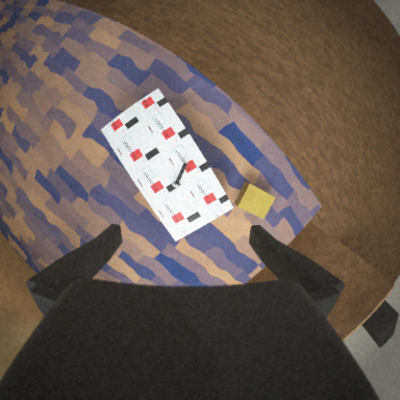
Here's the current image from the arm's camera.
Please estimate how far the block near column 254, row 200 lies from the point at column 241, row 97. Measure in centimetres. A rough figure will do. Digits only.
105
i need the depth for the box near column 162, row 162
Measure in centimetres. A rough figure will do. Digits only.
24
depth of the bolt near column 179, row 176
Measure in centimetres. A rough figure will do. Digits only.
24
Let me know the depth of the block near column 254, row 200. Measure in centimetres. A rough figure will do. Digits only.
31
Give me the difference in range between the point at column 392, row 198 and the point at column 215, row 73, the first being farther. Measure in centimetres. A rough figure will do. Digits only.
37
